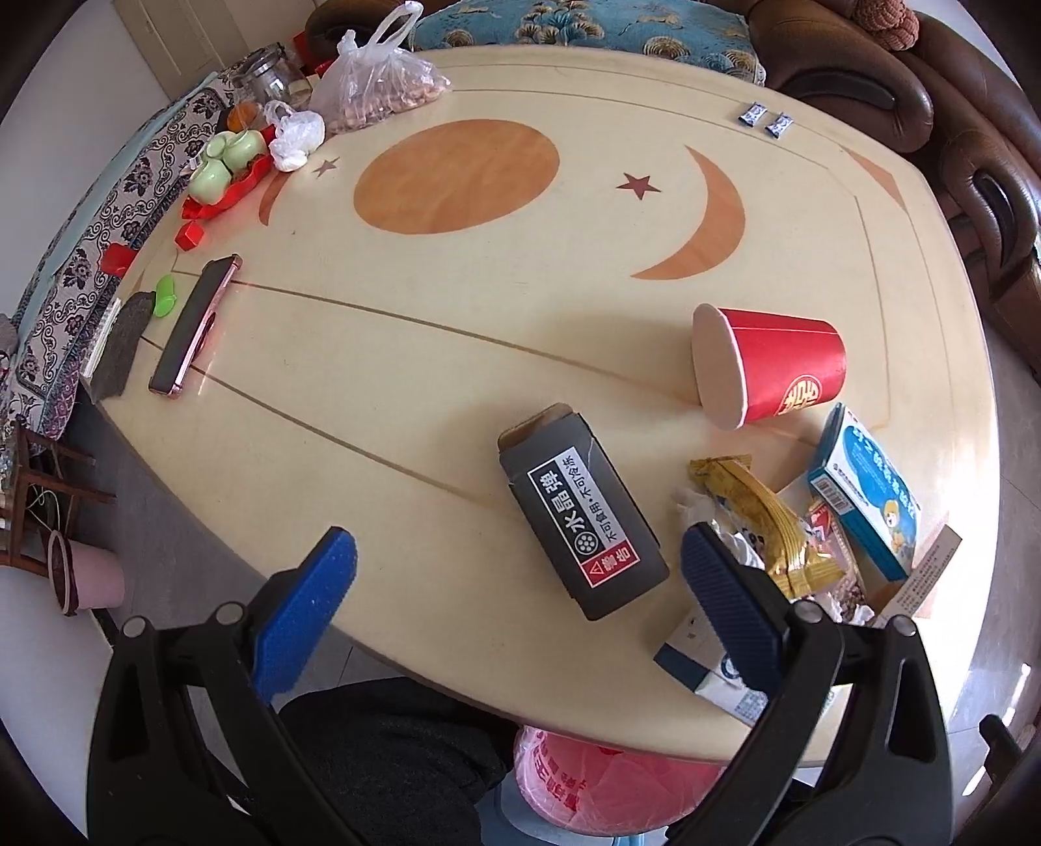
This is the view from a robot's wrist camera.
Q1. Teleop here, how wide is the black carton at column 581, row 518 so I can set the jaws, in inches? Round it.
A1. Roughly 2 in.

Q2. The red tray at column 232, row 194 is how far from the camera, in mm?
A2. Approximately 360 mm.

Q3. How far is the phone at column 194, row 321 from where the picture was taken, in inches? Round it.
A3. The camera is 12 in from the phone at column 194, row 321.

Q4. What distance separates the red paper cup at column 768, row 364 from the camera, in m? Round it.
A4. Its depth is about 0.17 m.

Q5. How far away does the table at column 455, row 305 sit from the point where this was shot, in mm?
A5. Depth: 272 mm.

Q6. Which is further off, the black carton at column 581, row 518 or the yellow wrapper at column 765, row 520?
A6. My answer is the black carton.

